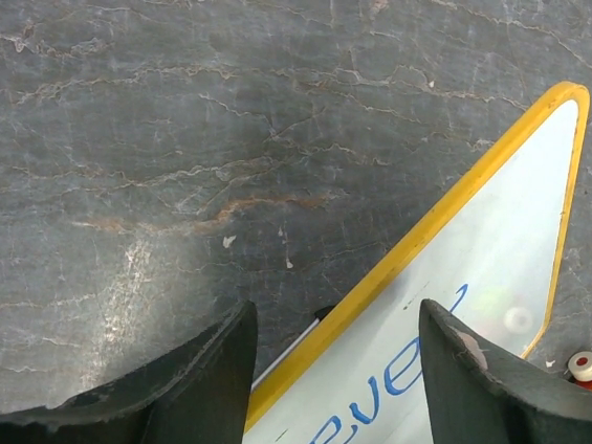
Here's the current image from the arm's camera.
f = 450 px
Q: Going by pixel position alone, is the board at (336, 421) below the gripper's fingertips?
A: yes
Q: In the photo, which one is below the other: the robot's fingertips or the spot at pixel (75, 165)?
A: the robot's fingertips
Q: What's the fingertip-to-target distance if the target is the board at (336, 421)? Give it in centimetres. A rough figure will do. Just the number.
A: 6
